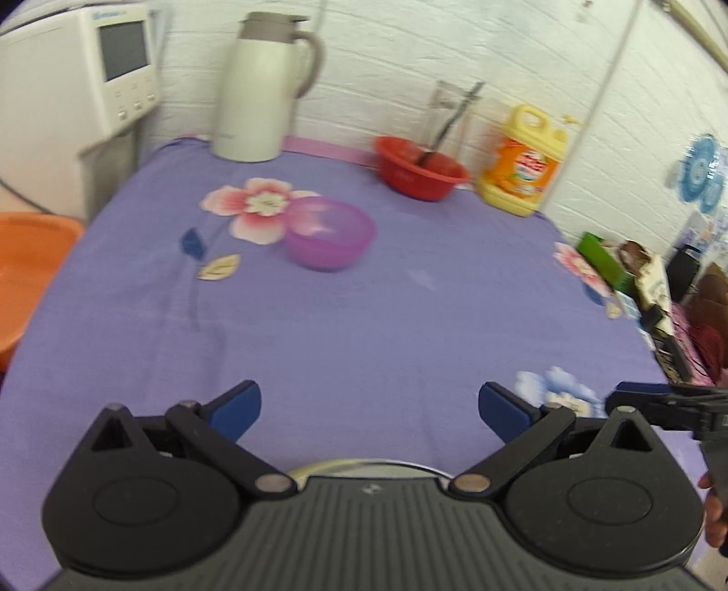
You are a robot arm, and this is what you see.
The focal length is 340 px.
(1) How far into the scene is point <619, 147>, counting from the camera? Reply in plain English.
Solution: Point <619, 147> is at a depth of 68.5 cm.
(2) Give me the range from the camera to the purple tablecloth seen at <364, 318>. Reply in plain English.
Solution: Along the camera's viewing axis, the purple tablecloth seen at <364, 318> is 31.5 cm out.
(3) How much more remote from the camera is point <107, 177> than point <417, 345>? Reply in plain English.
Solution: Point <107, 177> sits deeper in the scene than point <417, 345>, by 12.3 cm.
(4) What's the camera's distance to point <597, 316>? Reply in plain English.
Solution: Seen from the camera, point <597, 316> lies at a depth of 47.1 cm.
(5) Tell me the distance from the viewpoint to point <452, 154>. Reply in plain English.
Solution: Point <452, 154> appears at a camera distance of 54.6 cm.
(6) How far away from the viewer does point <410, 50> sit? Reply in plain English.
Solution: In camera coordinates, point <410, 50> has a depth of 50.6 cm.
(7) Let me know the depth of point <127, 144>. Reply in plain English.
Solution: Measured from the camera, point <127, 144> is 47.1 cm away.
